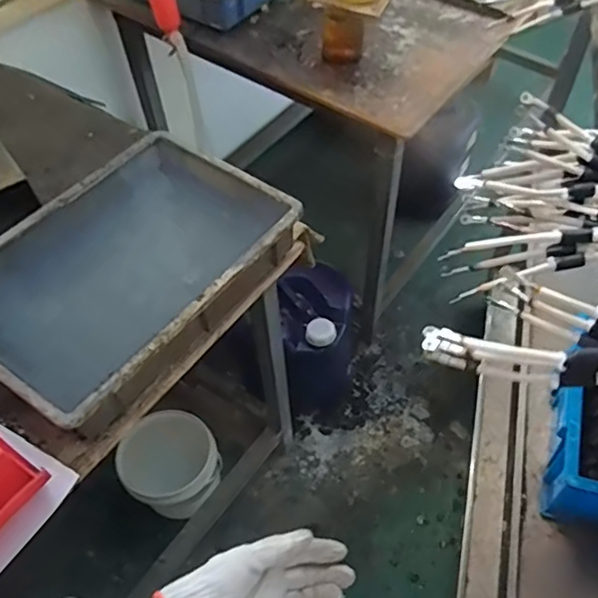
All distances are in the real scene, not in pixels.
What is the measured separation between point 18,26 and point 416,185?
4.107ft

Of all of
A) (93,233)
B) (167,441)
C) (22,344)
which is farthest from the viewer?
(167,441)

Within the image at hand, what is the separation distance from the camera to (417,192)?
208.3cm

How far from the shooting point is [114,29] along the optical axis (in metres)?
1.52

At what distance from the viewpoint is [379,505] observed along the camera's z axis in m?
1.45

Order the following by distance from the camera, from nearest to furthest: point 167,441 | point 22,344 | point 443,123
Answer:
point 22,344 < point 167,441 < point 443,123

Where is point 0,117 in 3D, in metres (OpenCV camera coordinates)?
(-0.533, -0.312, 1.141)

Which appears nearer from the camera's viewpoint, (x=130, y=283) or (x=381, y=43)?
(x=130, y=283)

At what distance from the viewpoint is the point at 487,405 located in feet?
4.66

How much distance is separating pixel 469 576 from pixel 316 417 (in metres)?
0.62

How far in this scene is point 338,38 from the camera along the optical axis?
126.1 cm

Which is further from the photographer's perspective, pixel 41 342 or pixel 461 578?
pixel 461 578

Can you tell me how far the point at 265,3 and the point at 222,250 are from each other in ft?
2.79

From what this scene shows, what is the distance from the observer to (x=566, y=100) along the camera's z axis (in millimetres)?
1281

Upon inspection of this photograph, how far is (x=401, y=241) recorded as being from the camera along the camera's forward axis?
2.13 meters

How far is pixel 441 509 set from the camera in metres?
1.45

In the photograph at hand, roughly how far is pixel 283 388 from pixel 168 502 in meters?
0.38

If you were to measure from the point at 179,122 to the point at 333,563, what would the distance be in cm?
140.9

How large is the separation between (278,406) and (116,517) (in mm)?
526

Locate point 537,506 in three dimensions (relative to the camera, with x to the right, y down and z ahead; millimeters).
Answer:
(393, 344, 851)

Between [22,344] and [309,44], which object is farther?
[309,44]

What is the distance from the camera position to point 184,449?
1.30 m

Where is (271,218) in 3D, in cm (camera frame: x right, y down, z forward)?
(-3.5, -10.8, 84.4)
